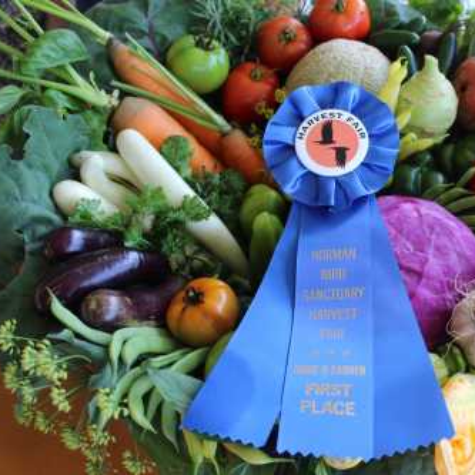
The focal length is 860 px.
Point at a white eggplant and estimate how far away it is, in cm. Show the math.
Location: (176, 196)
Edges: (120, 133), (247, 273)
Size in pixels = √((247 - 120)² + (273 - 133)²) = 189 px
Physical size ≈ 16.1 cm
Distance = focal length × physical size / size in pixels = 860 × 16.1 / 189 = 73.3 cm
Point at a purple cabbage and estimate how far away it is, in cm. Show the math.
Location: (432, 260)
Edges: (414, 198), (447, 338)
Size in pixels = √((447 - 414)² + (338 - 198)²) = 144 px
Physical size ≈ 11.6 cm
Distance = focal length × physical size / size in pixels = 860 × 11.6 / 144 = 69.3 cm
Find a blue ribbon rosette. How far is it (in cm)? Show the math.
Location: (328, 303)
Edges: (323, 454), (337, 83)
Size in pixels = √((337 - 323)² + (454 - 83)²) = 371 px
Physical size ≈ 28.6 cm
Distance = focal length × physical size / size in pixels = 860 × 28.6 / 371 = 66.3 cm
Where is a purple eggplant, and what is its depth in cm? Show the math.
Location: (99, 274)
Edges: (36, 290), (166, 258)
Size in pixels = √((166 - 36)² + (290 - 258)²) = 134 px
Physical size ≈ 10.1 cm
Distance = focal length × physical size / size in pixels = 860 × 10.1 / 134 = 64.8 cm
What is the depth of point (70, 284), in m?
0.632
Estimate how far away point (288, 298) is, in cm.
68.6
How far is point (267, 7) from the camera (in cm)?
92.2
